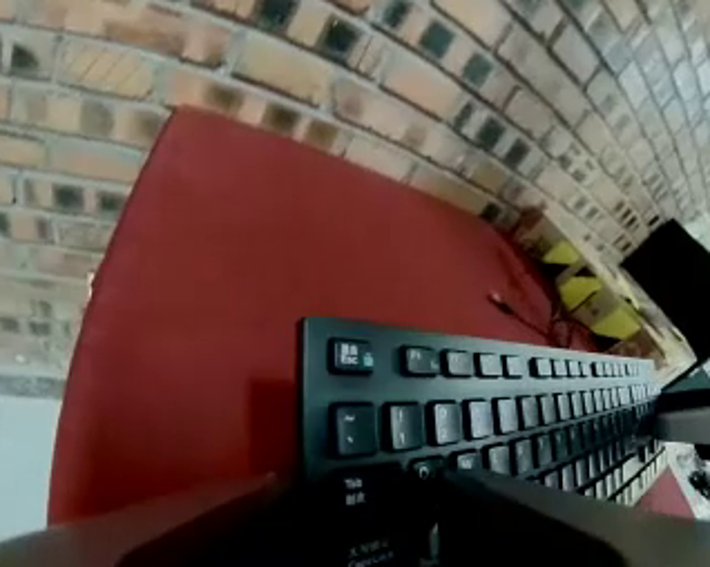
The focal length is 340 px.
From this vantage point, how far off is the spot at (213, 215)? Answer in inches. 9.4 inches
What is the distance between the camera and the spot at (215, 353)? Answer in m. 0.163 meters
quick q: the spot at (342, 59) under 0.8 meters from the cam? yes
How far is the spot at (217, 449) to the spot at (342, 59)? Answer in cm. 41.8 centimeters
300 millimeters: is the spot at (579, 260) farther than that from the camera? yes
